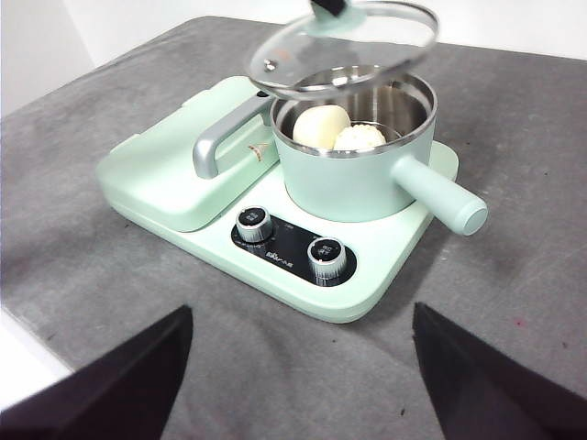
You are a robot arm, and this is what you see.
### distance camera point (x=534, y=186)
About 0.476 metres

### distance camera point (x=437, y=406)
About 0.105 metres

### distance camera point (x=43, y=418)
About 0.069 metres

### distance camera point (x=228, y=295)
About 0.428 metres

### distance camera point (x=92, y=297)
About 0.452 metres

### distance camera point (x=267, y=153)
About 0.465 metres

